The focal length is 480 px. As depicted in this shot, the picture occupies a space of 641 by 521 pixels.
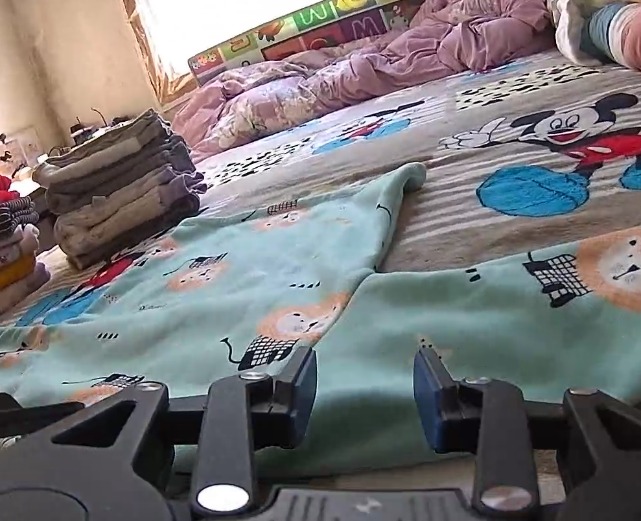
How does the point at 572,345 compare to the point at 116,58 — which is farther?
the point at 116,58

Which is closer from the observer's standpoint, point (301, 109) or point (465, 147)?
point (465, 147)

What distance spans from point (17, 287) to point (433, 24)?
1441 millimetres

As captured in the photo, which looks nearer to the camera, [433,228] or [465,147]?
[433,228]

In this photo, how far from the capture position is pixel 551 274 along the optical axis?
195mm

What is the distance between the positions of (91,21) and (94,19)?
0.070 ft

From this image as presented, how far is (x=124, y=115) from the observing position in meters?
2.157

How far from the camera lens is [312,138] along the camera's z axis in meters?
1.057

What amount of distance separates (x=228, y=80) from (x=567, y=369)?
1846 mm

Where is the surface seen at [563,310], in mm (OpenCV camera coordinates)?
(96, 20, 175)

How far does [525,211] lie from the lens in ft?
0.970

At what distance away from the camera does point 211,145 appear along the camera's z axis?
1.643 metres

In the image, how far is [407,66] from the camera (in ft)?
4.560

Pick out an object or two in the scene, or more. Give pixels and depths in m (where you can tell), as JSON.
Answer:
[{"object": "mint trousers", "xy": [436, 301], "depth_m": 0.216}, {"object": "Mickey Mouse blanket", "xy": [565, 144]}]

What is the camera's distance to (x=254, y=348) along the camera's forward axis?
26.2 cm

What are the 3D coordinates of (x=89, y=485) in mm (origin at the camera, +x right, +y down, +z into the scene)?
(-31, 30, 54)

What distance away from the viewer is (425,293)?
0.731ft

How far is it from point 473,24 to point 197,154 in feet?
3.377
